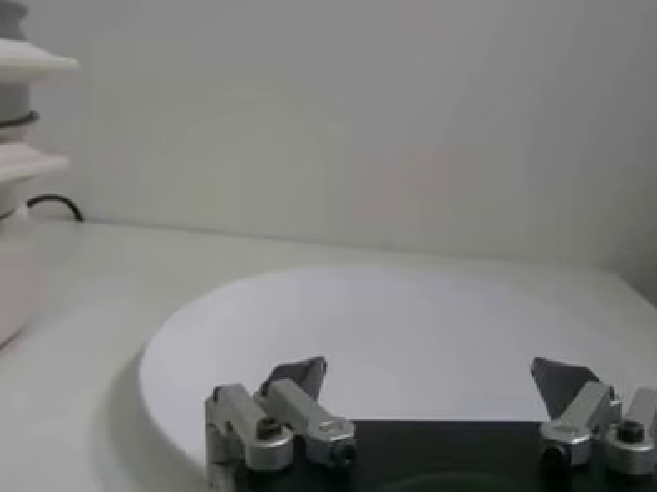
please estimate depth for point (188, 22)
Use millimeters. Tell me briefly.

Looking through the camera, point (188, 22) is about 609 millimetres away.

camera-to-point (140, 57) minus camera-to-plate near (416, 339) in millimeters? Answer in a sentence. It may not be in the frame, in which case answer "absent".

The distance from the camera to point (140, 57) minus the distance to the plate near (416, 339) comes out to 195 millimetres.

